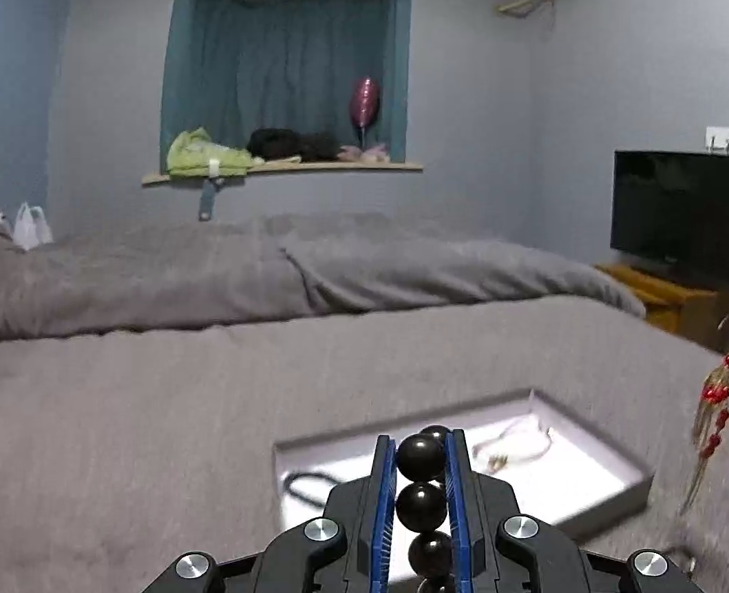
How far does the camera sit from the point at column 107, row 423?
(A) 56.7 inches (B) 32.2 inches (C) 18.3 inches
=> C
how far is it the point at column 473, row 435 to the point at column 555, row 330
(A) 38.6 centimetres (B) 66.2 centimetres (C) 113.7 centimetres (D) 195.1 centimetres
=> A
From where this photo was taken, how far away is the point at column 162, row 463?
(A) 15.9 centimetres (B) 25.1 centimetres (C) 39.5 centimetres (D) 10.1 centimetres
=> C
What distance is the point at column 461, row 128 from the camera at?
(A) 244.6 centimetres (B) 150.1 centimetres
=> A
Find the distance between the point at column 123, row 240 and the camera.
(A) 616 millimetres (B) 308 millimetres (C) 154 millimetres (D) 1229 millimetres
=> D
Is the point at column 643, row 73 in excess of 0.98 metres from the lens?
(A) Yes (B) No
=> A
